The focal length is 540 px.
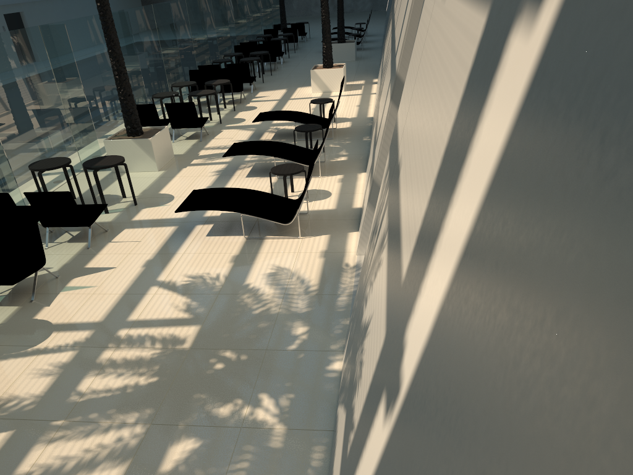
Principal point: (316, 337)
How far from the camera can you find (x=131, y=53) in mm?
12543

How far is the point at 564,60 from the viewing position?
2.58 ft

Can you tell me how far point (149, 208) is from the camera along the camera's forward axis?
9.19m

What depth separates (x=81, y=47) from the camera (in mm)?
11163

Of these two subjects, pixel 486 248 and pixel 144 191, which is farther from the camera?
pixel 144 191

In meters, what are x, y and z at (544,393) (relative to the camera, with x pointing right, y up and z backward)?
(0.27, -0.07, -0.64)

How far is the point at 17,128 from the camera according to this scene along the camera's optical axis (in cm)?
929

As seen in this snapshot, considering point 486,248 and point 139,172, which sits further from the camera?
point 139,172

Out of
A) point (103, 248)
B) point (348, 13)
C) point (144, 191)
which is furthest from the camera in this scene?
point (348, 13)

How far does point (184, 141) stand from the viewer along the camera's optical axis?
12.8 metres

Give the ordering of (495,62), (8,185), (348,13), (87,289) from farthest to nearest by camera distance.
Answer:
(348,13)
(8,185)
(87,289)
(495,62)

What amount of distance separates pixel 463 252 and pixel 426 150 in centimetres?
109

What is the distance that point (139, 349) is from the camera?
5.73m

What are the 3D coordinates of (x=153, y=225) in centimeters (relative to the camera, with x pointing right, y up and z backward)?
(-259, 178, -856)

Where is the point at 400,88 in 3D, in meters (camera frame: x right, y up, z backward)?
(0.93, 2.77, -5.99)

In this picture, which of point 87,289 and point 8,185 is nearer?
point 87,289

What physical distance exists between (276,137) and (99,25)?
14.7ft

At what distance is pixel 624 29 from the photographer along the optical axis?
2.02 feet

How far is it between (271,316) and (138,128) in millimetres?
6978

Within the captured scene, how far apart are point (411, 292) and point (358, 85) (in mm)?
17332

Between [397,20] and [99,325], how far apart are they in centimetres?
696

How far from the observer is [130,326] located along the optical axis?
612 centimetres

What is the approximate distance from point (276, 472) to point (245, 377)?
126cm
